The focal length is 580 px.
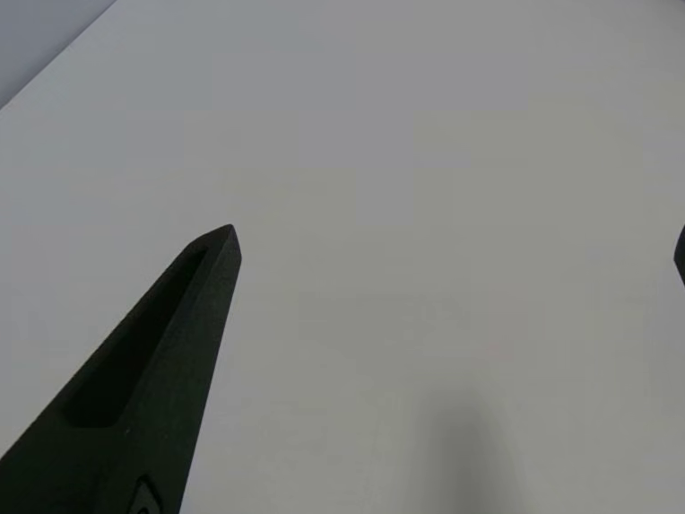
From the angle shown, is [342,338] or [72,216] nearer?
[342,338]

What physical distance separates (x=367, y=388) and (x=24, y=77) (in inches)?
15.04

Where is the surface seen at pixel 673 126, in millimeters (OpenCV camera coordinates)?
(198, -79, 323)

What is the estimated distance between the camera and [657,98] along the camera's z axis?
34.9cm

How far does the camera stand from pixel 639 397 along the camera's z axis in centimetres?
19.4

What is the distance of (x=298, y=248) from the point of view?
0.28 metres

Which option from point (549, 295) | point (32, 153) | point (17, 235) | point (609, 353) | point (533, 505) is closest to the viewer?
point (533, 505)

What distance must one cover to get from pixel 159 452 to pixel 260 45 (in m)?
0.43

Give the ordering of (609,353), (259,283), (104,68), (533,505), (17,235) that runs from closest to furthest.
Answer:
1. (533,505)
2. (609,353)
3. (259,283)
4. (17,235)
5. (104,68)

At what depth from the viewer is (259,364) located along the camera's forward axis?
22.8cm

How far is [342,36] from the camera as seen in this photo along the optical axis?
0.47 metres

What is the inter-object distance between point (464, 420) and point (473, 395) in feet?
0.04

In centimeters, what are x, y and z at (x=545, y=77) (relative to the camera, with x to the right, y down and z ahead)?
(14.0, -12.3, 38.4)

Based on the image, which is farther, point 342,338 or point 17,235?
point 17,235

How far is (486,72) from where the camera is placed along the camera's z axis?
399 mm

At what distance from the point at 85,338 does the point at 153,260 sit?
4.8cm

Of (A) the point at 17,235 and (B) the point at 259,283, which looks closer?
(B) the point at 259,283

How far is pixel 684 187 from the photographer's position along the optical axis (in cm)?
27.8

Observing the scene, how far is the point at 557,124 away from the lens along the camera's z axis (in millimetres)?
337

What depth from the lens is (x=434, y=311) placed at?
237mm

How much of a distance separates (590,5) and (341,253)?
0.37m

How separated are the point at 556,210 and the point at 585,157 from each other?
0.174 ft

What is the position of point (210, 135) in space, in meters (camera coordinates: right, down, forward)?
(-0.078, -0.073, 0.363)
